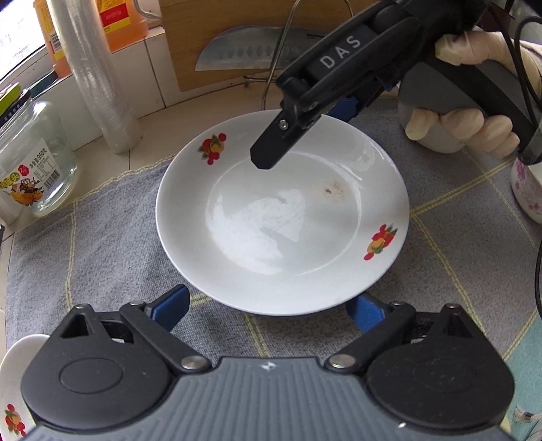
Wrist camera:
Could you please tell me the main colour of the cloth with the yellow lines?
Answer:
Grey
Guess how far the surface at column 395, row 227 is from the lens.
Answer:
154 mm.
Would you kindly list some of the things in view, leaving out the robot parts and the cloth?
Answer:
Plate, glass jar, knife, wooden board
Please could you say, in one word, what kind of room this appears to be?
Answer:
Kitchen
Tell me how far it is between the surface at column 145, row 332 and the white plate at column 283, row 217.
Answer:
137 mm.
